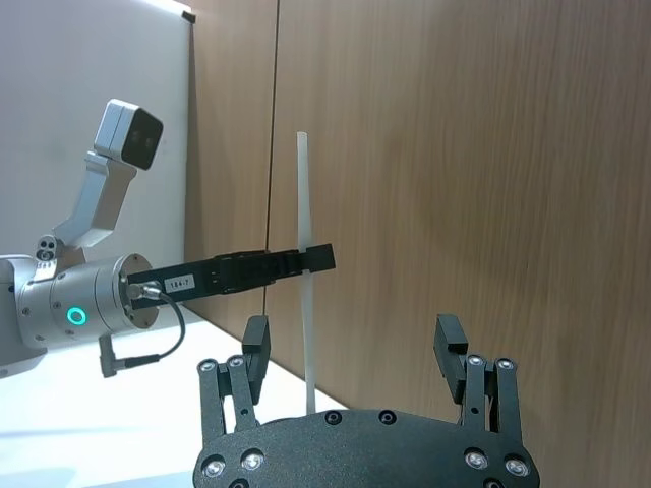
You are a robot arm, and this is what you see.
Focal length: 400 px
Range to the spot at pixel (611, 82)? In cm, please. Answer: 29.5 cm
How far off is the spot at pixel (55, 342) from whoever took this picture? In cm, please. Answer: 30.7 cm
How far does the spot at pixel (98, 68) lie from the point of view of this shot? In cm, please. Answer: 74.3 cm
